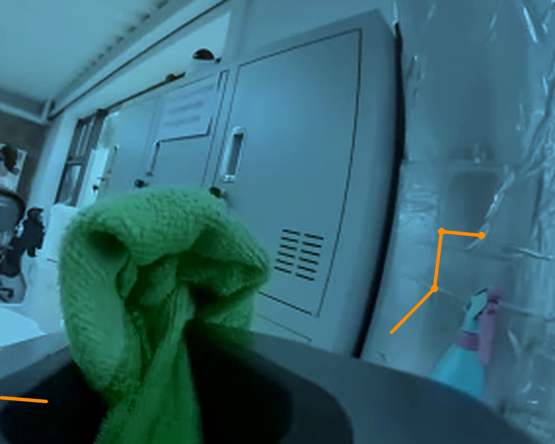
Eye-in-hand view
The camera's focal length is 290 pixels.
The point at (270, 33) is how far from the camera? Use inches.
47.0 inches.
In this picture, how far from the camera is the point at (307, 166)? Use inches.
18.1 inches.
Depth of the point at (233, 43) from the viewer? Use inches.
52.1 inches.
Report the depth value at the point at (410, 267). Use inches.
16.9 inches.
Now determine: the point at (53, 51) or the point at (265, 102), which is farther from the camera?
The point at (53, 51).
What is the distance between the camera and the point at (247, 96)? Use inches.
21.9 inches.
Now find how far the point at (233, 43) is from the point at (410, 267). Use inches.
53.1 inches.
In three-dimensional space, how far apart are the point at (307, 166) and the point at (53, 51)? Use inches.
134.7 inches.
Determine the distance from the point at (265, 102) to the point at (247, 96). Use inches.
2.1 inches.
